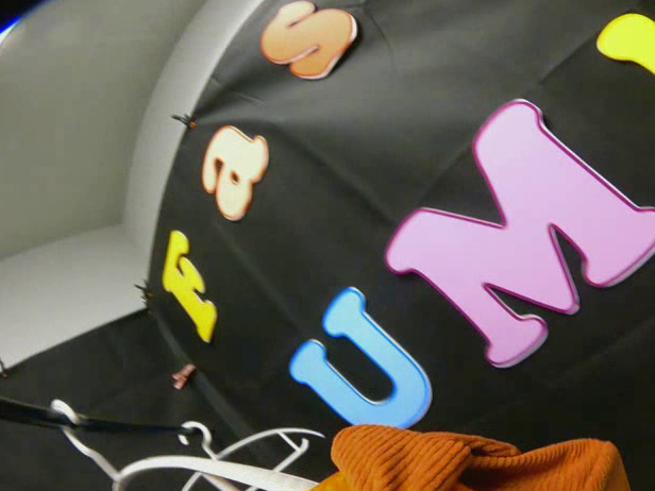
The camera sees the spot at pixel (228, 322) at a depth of 88.1 cm.
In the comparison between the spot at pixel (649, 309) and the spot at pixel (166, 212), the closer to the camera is the spot at pixel (649, 309).
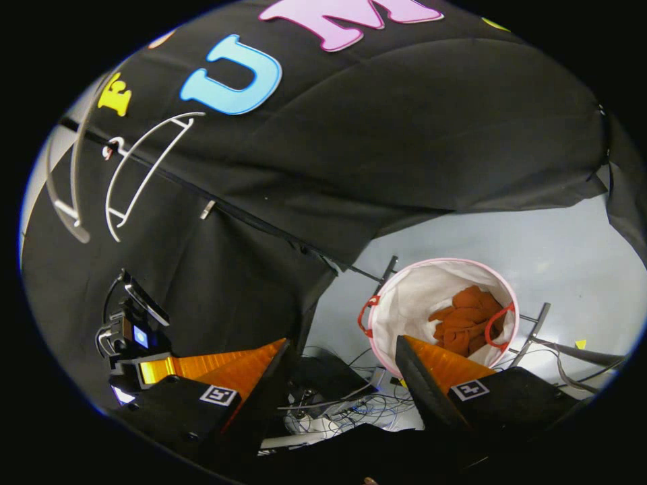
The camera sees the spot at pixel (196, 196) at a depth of 87.3 cm.
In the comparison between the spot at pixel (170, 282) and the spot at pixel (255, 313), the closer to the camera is the spot at pixel (170, 282).
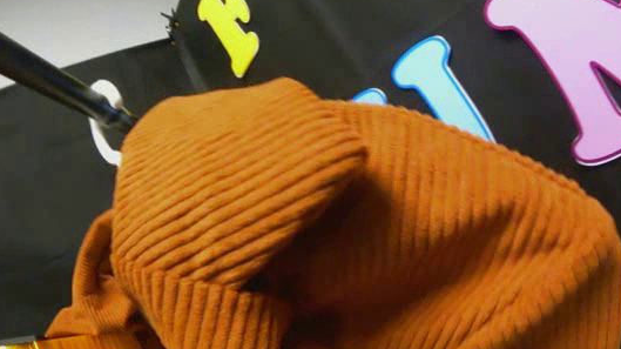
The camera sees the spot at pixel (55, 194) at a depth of 110.2 cm.
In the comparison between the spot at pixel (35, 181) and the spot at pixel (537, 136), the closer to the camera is the spot at pixel (537, 136).
